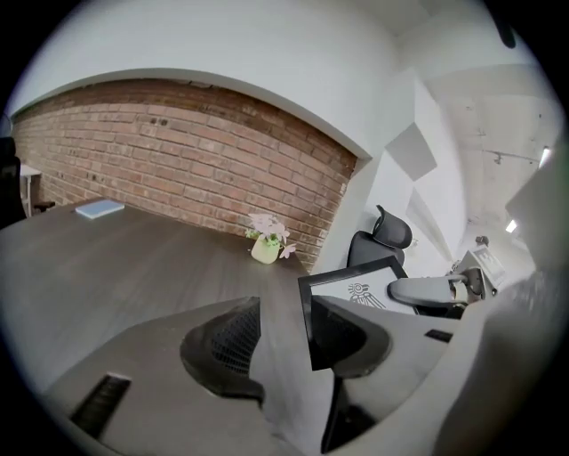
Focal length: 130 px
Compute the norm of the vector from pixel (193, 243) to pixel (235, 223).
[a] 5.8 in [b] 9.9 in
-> b
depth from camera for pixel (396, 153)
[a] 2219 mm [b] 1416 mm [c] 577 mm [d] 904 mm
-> c
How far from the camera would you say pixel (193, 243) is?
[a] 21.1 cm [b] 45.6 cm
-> b
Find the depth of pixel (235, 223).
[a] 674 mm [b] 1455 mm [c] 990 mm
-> a
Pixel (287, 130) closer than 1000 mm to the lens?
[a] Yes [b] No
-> a
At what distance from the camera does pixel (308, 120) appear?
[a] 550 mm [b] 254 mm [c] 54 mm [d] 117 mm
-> a
